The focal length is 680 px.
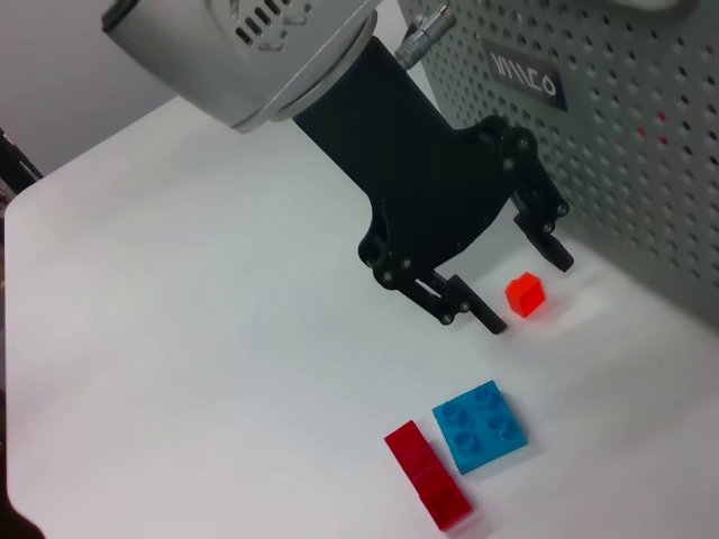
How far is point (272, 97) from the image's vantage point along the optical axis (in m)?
0.20

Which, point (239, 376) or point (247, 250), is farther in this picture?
point (247, 250)

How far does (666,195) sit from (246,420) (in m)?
0.23

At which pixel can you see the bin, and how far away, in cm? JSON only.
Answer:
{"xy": [629, 125], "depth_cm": 24.9}

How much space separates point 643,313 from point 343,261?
178 millimetres

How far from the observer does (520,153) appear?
0.26m

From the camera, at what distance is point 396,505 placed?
11.70 inches

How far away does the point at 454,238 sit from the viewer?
0.872ft

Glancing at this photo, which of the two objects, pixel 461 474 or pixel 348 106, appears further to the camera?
pixel 461 474

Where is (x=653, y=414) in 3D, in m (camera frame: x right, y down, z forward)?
(0.117, 0.058, 0.281)

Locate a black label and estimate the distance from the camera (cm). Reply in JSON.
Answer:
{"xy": [522, 75], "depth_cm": 29.3}

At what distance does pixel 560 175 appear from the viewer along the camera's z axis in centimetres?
32.1

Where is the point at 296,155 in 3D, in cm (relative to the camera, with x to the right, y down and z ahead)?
(-5.5, -9.1, 52.5)

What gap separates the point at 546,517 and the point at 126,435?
0.24 meters

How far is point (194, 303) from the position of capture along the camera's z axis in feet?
1.47

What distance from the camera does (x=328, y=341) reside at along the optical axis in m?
0.38

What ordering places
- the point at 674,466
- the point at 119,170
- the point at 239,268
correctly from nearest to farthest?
the point at 674,466, the point at 239,268, the point at 119,170

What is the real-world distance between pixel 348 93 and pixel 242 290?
9.43 inches

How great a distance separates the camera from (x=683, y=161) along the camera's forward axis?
237 mm
